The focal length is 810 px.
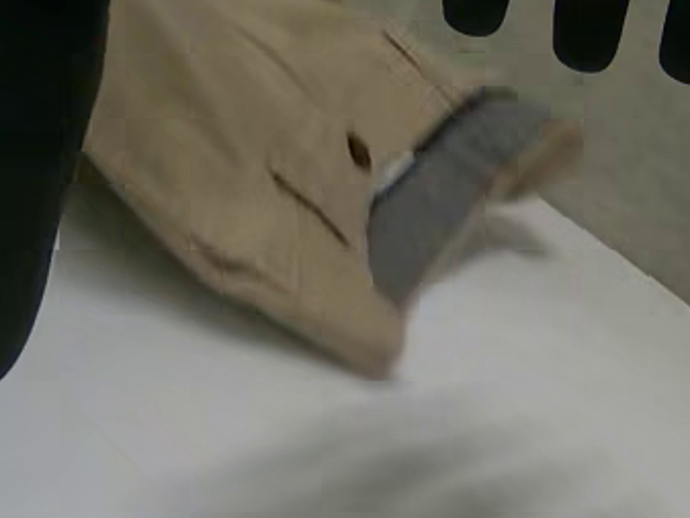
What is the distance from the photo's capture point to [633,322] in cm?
52.5

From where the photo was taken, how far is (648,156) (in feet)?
2.063

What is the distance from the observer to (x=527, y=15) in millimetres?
713

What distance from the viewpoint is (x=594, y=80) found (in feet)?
2.174

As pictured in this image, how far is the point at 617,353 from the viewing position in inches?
18.60

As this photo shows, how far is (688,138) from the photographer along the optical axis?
60.5cm

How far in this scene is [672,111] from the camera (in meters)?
0.615

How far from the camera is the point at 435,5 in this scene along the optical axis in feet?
2.582

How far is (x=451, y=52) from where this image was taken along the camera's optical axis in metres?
0.768

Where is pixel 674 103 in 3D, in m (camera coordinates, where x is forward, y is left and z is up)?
(0.614, -0.255, 0.121)

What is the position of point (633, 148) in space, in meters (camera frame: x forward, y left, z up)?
(0.638, -0.232, 0.089)
